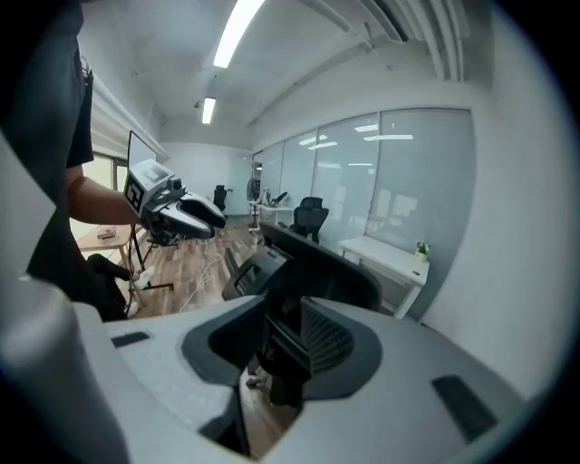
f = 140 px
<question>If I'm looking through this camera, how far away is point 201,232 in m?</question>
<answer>0.2 meters</answer>
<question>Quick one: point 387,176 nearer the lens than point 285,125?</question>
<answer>yes</answer>
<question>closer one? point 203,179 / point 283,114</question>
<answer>point 283,114</answer>
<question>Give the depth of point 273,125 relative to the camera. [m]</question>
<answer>3.0 meters</answer>
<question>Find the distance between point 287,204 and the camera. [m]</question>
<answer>2.9 meters</answer>
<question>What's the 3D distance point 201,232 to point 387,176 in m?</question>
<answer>1.8 meters</answer>
